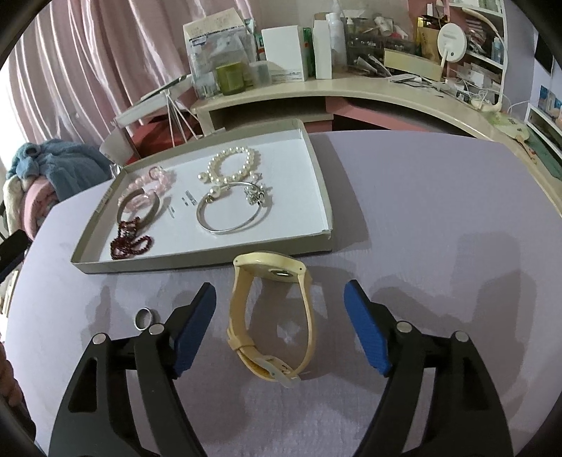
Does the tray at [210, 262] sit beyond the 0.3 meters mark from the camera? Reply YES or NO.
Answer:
NO.
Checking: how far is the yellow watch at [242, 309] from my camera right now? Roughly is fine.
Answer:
0.13 meters.
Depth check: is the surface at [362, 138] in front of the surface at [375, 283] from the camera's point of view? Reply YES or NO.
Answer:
NO.
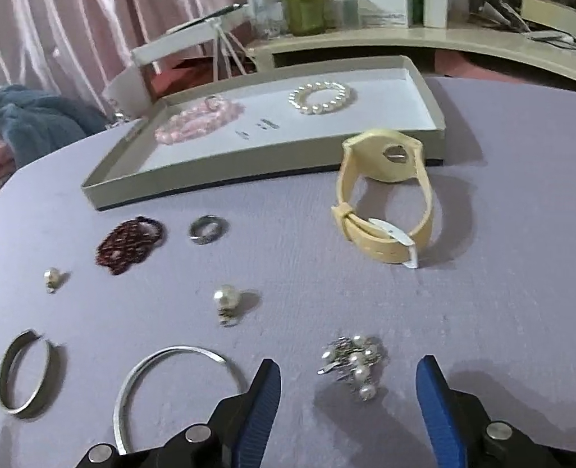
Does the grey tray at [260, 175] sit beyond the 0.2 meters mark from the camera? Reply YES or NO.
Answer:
YES.
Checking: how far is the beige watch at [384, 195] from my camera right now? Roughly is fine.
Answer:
0.21 meters.
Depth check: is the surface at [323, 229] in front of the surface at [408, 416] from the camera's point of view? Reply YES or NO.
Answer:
NO.
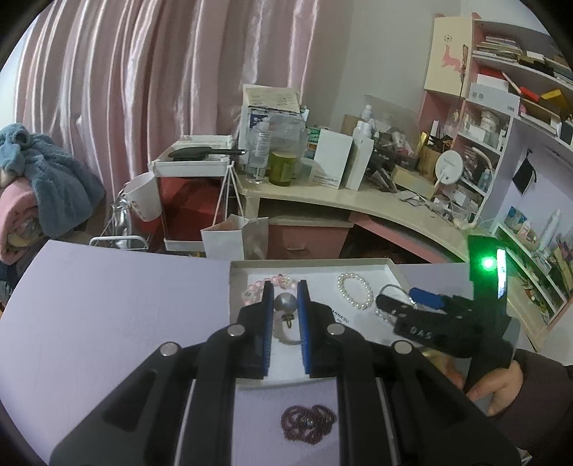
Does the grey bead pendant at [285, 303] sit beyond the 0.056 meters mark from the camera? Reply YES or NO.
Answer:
YES.
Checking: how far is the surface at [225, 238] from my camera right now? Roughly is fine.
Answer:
0.57 meters.
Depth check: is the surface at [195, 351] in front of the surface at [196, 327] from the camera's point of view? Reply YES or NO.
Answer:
YES.
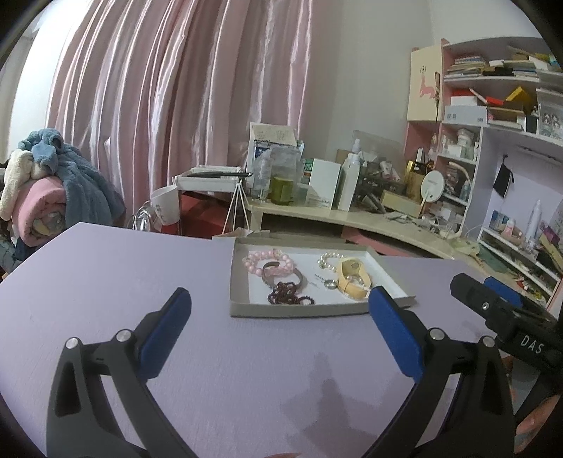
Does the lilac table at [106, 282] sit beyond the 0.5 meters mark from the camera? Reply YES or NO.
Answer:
NO.
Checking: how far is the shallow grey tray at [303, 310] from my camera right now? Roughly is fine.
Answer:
0.26 meters.
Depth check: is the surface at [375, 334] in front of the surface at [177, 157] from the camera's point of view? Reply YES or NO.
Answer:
YES.
